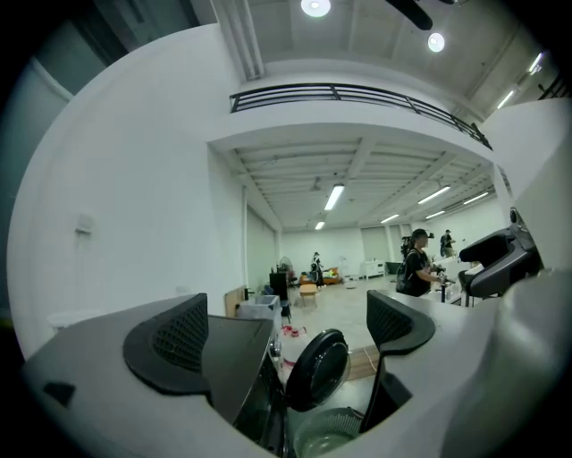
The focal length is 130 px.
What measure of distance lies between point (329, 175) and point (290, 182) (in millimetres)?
802

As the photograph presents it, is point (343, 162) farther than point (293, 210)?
No

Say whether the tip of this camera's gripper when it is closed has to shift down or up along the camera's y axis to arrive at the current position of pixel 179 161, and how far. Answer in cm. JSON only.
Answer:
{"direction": "up", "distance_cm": 61.6}

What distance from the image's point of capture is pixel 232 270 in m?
1.731

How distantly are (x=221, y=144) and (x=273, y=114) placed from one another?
675mm

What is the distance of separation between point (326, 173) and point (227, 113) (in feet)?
6.741

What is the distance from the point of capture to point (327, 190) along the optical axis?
315.5 cm

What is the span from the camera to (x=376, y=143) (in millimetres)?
1634

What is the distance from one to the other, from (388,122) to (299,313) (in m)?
3.926

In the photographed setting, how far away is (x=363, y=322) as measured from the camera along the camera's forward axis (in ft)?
6.781

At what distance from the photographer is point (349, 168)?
7.271 ft

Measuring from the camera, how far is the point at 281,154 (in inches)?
76.42

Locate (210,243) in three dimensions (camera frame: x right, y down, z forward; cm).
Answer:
(-82.8, 16.4, 131.7)

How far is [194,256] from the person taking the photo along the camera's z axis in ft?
3.433

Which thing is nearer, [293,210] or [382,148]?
[382,148]

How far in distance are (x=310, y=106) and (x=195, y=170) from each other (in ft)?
4.612

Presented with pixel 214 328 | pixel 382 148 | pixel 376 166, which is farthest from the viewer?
pixel 376 166

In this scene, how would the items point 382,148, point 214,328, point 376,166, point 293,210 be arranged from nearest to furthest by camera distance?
point 214,328 → point 382,148 → point 376,166 → point 293,210

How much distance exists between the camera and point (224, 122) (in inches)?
50.56

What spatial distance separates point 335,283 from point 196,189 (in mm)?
5980

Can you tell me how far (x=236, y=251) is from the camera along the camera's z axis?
6.322ft

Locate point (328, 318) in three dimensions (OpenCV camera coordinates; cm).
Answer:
(88.0, 197.5, 259.4)

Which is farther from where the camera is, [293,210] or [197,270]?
[293,210]

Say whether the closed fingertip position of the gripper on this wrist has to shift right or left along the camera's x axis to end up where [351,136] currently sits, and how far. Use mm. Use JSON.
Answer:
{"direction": "right", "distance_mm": 720}

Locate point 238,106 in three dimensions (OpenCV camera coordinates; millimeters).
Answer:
(-782, -1910, 1603)

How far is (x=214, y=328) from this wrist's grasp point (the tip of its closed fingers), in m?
0.504

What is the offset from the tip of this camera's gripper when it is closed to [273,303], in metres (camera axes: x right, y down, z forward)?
(-0.194, 0.916, 1.491)
